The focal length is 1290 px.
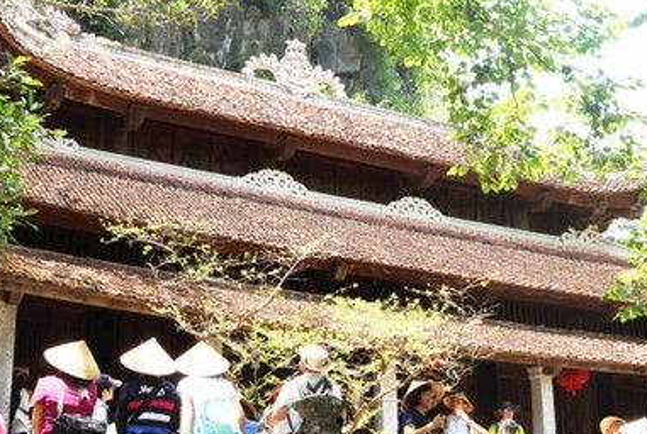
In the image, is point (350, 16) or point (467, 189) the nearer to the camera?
point (350, 16)

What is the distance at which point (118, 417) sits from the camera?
8427 mm

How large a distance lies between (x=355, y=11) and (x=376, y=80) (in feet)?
78.2

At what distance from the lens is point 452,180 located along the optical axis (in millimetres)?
21786

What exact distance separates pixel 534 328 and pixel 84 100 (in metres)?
7.15

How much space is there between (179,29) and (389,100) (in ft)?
19.9

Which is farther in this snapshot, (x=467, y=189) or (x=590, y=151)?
(x=467, y=189)

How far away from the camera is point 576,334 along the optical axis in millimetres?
18723

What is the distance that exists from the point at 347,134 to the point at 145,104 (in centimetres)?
341

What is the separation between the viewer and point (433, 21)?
1131 centimetres

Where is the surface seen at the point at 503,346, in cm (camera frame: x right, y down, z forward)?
(236, 170, 1676)

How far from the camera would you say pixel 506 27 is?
11.2 m

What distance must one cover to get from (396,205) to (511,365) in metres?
3.05

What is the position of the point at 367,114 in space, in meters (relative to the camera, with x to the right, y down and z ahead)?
(0.77, -1.77, 22.14)

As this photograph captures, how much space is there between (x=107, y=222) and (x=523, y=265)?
694 cm

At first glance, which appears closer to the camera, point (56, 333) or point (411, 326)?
point (411, 326)

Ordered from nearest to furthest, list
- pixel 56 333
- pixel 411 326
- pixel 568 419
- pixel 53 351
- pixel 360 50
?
pixel 53 351, pixel 411 326, pixel 56 333, pixel 568 419, pixel 360 50

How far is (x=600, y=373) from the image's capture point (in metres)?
20.7

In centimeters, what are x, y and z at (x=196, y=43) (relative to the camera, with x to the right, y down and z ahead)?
(-323, -445, 3308)

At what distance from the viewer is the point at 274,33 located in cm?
3363

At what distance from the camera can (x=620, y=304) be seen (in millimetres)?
18641

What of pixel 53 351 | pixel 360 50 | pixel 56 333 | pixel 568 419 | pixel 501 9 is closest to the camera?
pixel 53 351

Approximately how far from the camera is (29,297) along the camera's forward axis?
16.6m
